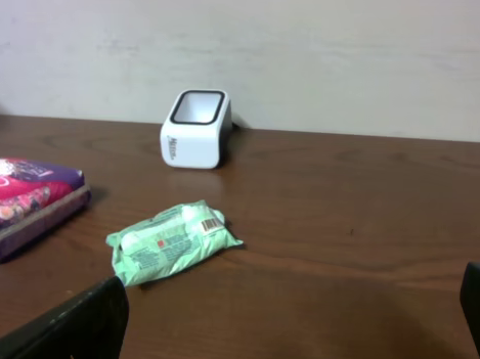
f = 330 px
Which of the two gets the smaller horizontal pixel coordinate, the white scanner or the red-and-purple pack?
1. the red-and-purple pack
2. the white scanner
1.

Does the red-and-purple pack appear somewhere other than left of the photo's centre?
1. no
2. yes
1.

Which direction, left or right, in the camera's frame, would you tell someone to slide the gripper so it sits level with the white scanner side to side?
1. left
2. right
1.

